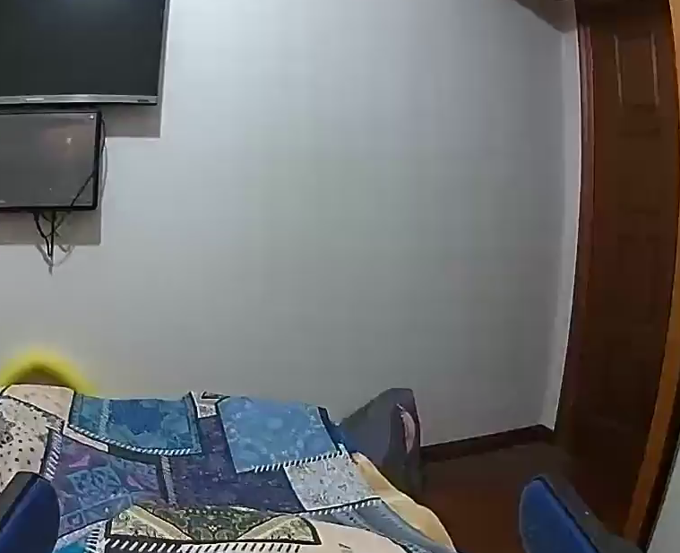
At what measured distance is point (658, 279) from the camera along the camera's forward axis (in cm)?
180.9

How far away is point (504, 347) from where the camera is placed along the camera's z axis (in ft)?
7.33

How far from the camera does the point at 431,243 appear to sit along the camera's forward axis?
201.1 cm

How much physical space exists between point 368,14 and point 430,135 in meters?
0.49

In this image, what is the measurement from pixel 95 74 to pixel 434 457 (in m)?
1.86

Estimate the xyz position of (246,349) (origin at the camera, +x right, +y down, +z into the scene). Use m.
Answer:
(-0.301, 0.237, 1.755)

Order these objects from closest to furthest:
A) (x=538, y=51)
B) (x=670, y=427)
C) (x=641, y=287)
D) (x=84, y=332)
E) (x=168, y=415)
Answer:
1. (x=168, y=415)
2. (x=670, y=427)
3. (x=84, y=332)
4. (x=641, y=287)
5. (x=538, y=51)

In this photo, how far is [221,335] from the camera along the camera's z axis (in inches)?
67.59

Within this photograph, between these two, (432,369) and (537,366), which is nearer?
(432,369)

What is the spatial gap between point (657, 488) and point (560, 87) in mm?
1756

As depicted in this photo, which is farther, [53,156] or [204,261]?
[204,261]

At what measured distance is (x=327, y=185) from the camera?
181.2 centimetres

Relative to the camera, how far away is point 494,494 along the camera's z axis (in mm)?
1893

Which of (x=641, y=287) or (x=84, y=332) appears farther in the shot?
(x=641, y=287)

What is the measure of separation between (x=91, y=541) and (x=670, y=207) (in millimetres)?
2027

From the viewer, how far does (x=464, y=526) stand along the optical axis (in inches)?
65.76

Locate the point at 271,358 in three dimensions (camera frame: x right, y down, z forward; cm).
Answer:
(-22.4, 27.1, 179.5)

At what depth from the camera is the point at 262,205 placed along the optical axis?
1.73 m

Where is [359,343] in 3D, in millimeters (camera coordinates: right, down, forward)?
(70, 235, 1931)

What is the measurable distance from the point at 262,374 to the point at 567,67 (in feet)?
6.13

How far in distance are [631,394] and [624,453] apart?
0.23 metres

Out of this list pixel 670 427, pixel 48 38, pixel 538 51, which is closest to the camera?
pixel 670 427

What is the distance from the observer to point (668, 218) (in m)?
1.77
